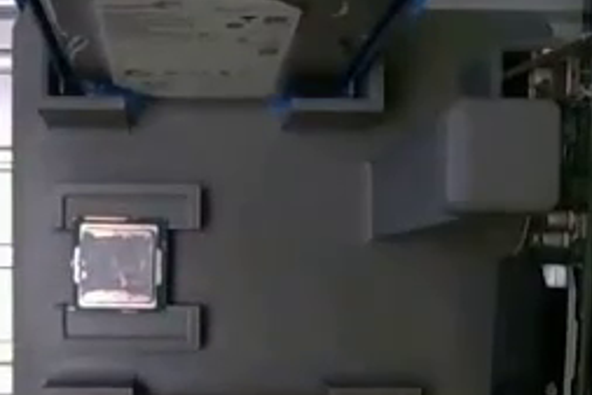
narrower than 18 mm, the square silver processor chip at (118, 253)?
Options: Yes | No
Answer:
No
